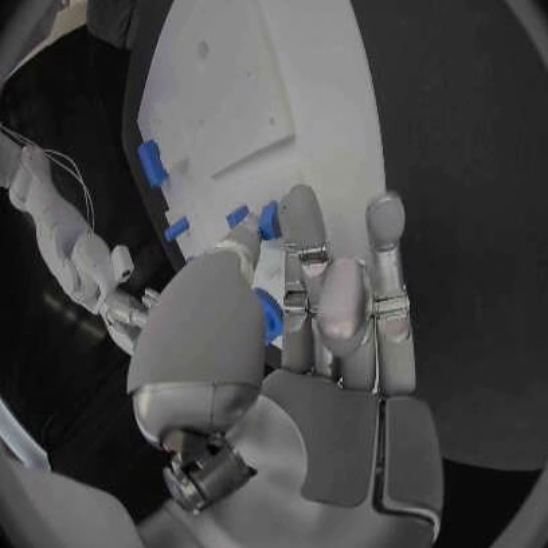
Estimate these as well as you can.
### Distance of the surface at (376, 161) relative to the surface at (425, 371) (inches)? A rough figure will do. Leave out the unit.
6

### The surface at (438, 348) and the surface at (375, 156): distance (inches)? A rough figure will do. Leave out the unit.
5

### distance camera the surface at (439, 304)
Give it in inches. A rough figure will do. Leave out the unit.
3

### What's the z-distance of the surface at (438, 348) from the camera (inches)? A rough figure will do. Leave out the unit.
4

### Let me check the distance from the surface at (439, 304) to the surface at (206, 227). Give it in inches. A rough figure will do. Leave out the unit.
10

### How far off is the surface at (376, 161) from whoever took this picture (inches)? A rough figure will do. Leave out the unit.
3

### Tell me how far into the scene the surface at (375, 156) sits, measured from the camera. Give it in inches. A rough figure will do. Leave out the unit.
3

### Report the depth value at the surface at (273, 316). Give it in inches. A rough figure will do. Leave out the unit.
8

